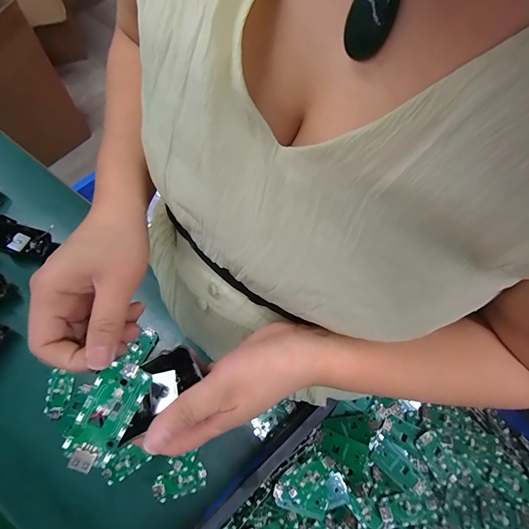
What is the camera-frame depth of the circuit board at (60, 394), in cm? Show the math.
Opposite edges: (63, 370), (53, 420)
True size across the line of sight ≈ 6.7 cm
Size in the image = √((63 - 53)² + (420 - 370)²) = 51 px
Focal length ≈ 330 px
Distance = focal length × true size / size in the image = 330 × 6.7 / 51 = 43.4 cm
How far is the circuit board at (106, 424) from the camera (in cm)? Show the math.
Opposite edges: (132, 363), (74, 470)
True size across the line of sight ≈ 7.6 cm
Size in the image = √((132 - 74)² + (470 - 363)²) = 122 px
Distance = focal length × true size / size in the image = 330 × 7.6 / 122 = 20.6 cm
